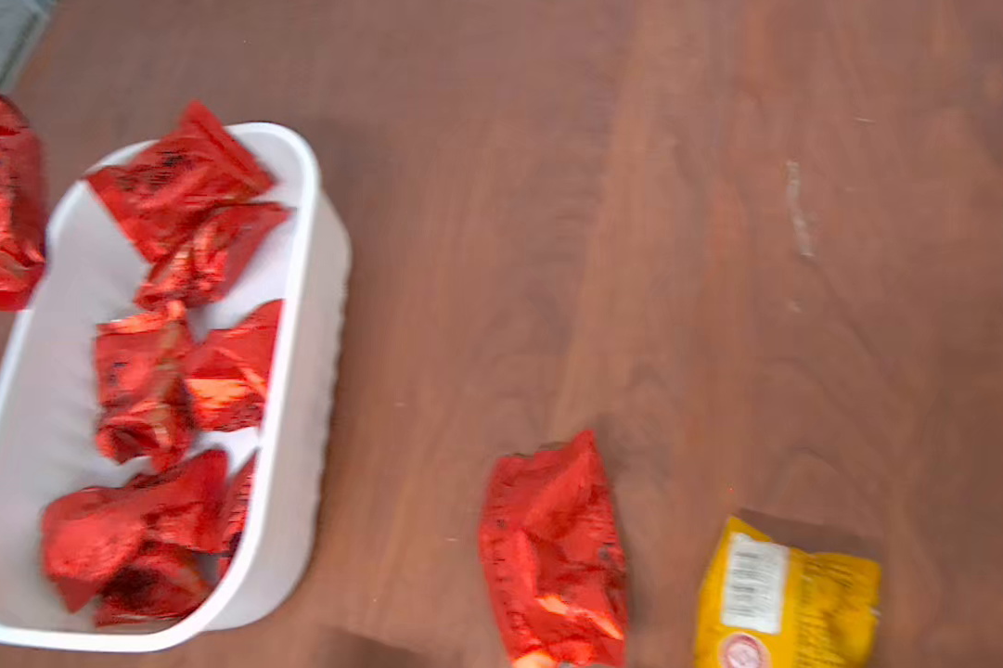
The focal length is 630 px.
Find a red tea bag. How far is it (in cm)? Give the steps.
Location: (547, 537)
Edge pixels: (485, 575), (619, 544)
Apparent size = √((619 − 485)² + (575 − 544)²) = 138 px
Real size ≈ 5.7 cm
Depth = focal length × real size / apparent size = 630 × 5.7 / 138 = 26.0 cm
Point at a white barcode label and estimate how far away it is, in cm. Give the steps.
Location: (758, 560)
Edge pixels: (749, 629), (760, 541)
Apparent size = √((760 − 749)² + (629 − 541)²) = 89 px
Real size ≈ 3.2 cm
Depth = focal length × real size / apparent size = 630 × 3.2 / 89 = 22.7 cm
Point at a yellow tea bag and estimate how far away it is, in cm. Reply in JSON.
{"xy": [789, 607], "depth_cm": 21.8}
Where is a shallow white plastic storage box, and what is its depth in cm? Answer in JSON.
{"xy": [34, 460], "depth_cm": 31.8}
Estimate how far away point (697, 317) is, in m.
0.299
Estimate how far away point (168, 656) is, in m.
0.308
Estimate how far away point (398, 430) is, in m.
0.317
